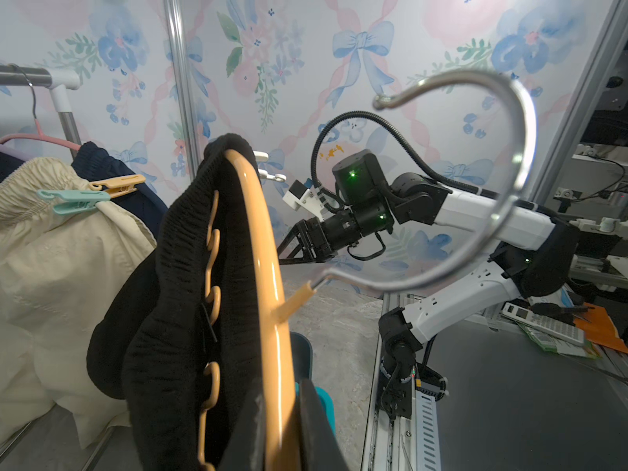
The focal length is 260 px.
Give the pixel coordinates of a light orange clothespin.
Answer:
(119,182)

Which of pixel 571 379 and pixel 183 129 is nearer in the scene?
pixel 571 379

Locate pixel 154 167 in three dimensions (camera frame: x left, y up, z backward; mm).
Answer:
(506, 201, -791)

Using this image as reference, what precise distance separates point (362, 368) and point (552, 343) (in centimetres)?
53.8

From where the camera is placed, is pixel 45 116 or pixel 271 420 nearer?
pixel 271 420

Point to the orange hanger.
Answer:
[261, 243]

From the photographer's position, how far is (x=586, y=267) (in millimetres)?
1084

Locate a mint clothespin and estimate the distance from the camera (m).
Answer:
[77,199], 0.272 m

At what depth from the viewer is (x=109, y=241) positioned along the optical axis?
0.32 meters

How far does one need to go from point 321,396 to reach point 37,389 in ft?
1.61

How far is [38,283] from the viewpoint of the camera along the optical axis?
30.3 centimetres

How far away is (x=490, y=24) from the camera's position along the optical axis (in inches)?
23.54

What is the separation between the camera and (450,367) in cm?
67.7

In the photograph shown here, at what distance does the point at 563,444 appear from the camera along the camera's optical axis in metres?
0.55

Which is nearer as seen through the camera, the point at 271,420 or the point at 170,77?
the point at 271,420

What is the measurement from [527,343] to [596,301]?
1.788 ft

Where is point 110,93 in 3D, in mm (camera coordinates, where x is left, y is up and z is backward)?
(524, 341, -633)

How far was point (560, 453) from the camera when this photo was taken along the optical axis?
53.5 cm

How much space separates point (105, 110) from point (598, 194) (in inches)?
52.36

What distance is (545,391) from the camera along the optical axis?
0.65 meters
